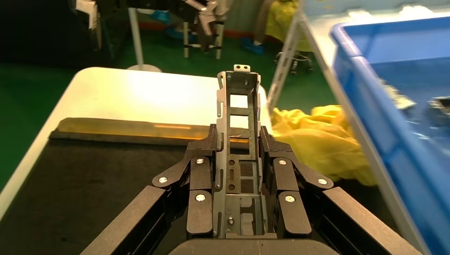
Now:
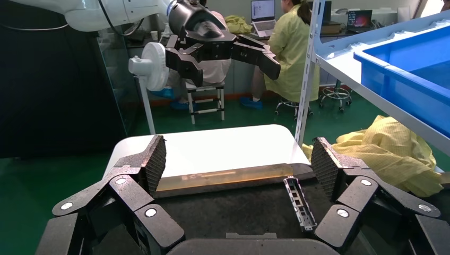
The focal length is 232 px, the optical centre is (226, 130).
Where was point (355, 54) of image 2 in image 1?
[330, 31]
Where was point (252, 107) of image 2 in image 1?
[252, 50]
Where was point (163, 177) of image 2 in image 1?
[117, 119]
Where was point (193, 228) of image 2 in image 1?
[130, 178]
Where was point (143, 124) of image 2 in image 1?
[131, 48]
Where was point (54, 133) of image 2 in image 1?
[33, 40]
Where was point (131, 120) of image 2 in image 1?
[120, 41]
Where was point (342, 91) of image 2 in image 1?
hidden
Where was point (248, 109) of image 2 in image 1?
[247, 52]
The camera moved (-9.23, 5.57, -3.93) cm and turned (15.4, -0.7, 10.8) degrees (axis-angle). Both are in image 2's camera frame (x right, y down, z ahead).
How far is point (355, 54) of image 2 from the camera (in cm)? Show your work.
Same point in image 1: (330, 31)
Lens distortion: small
Without the rotation = (330, 31) rotated by (-15.4, 0.7, -10.8) degrees = (311, 82)
Disparity in x = 311 - 355 = -44 px
Pixels from centre = 311 - 226 = 85 px
Depth = (focal length * move right - pixels from centre * move ahead) / disparity = (232 * (-9.23) - 85 * (-3.93)) / (-44) = (-2141.36 - (-334.05)) / (-44) = -1807.31 / (-44) = 41.1 cm
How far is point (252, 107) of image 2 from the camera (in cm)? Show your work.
Same point in image 1: (252, 50)
Lens distortion: small
Without the rotation = (252, 50) rotated by (-15.4, 0.7, -10.8) degrees = (244, 111)
Disparity in x = 244 - 252 = -8 px, too small to triangulate
Estimated depth ~ 257.1 cm
